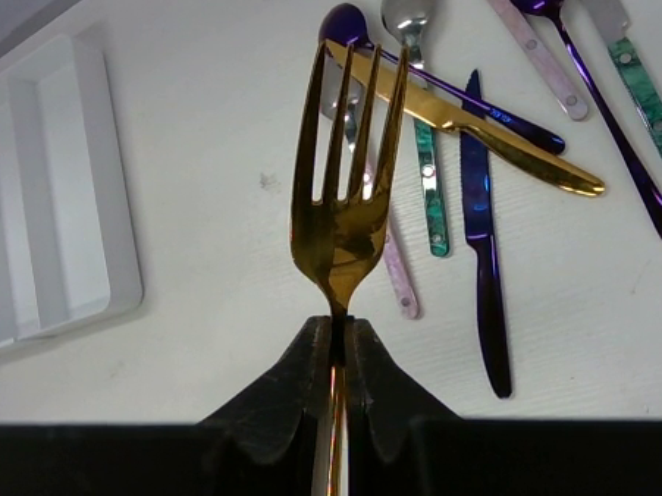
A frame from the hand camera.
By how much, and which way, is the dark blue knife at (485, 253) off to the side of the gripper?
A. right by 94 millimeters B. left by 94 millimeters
A. right by 94 millimeters
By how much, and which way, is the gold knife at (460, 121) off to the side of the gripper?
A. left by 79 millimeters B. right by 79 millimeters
B. right by 79 millimeters
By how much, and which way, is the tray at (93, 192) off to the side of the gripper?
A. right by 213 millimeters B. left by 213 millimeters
B. left by 213 millimeters
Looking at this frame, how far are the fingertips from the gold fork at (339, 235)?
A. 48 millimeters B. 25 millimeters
B. 25 millimeters
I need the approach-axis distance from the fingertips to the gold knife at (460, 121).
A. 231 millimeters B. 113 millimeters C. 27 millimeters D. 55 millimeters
A. 231 millimeters
